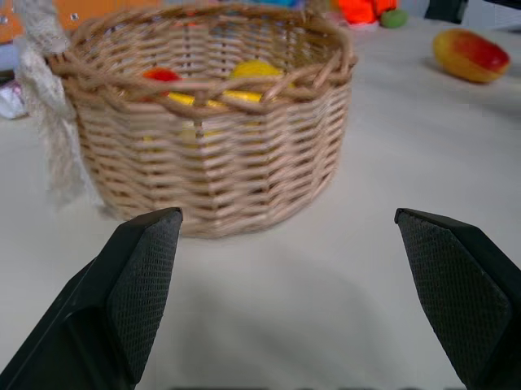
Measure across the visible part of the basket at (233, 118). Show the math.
Physical size ≈ 16.3 cm
Endpoints: (78, 131), (348, 109)
Apparent size = √((348 - 78)² + (131 - 109)²) = 271 px
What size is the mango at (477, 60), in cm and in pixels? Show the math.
Physical size ≈ 10.2 cm
Endpoints: (433, 41), (505, 72)
Apparent size = √((505 - 433)² + (72 - 41)²) = 78 px
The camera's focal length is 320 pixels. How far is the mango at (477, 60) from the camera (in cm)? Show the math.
Distance from the camera = focal length · physical size / apparent size = 320 · 10.2 / 78 = 41.8 cm
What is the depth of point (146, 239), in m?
0.076
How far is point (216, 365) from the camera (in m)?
0.141
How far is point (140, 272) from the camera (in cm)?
7.1
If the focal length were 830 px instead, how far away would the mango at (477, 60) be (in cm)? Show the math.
Distance from the camera = focal length · physical size / apparent size = 830 · 10.2 / 78 = 108.5 cm
